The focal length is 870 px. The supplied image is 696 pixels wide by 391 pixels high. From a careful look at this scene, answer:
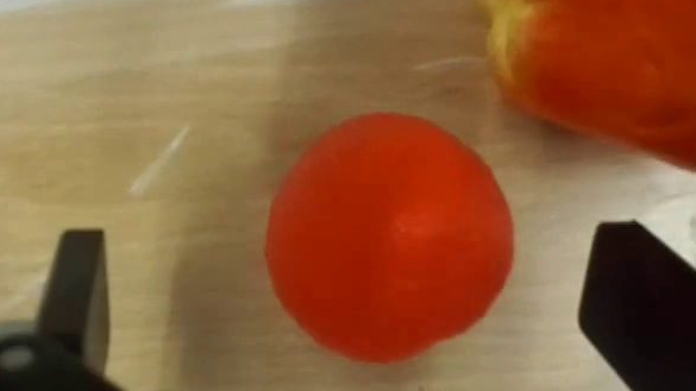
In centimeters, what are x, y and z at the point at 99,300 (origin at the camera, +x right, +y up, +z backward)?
(-3.9, -1.6, -13.2)

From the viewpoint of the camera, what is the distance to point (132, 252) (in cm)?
18.2

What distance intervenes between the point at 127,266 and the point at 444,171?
73 millimetres

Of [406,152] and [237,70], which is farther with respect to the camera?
[237,70]

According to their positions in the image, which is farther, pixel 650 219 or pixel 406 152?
pixel 650 219

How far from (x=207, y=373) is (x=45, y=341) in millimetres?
79

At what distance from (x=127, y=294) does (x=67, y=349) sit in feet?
0.222

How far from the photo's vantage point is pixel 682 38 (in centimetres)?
14.0

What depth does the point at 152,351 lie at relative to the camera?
18.2 cm

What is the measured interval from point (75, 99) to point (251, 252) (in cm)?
5.0

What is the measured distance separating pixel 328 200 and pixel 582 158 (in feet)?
0.243

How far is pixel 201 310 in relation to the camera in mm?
184

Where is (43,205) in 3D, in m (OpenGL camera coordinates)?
(-0.065, -0.002, -0.180)

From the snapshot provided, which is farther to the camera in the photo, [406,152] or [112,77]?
[112,77]

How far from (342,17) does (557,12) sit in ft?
0.187

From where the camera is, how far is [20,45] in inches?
7.10

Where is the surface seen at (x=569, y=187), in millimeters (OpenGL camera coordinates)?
(47, 2, -199)

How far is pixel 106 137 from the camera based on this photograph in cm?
18.3

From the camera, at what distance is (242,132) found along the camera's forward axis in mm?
187

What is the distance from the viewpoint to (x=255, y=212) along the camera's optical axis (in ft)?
0.614

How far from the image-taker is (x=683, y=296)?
0.451 feet
